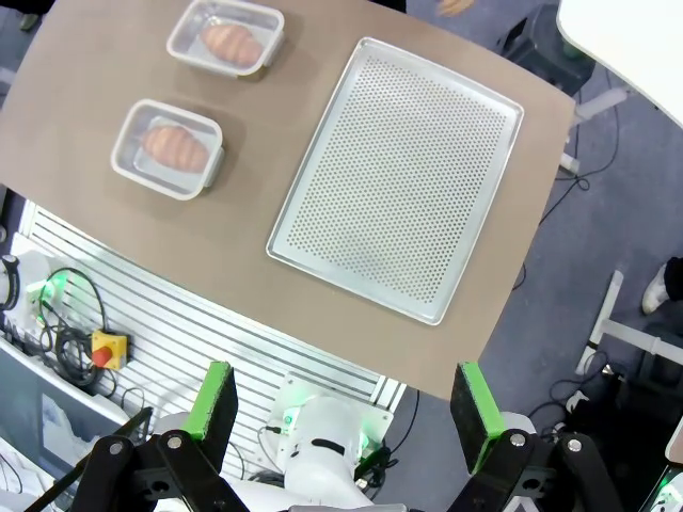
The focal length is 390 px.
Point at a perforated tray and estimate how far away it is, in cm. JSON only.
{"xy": [392, 192], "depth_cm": 60.7}
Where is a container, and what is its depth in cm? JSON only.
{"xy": [147, 114], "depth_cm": 58.3}
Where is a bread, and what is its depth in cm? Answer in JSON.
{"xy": [231, 43], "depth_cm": 55.8}
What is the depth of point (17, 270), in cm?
66.7
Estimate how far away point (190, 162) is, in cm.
59.5
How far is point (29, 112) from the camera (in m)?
0.619
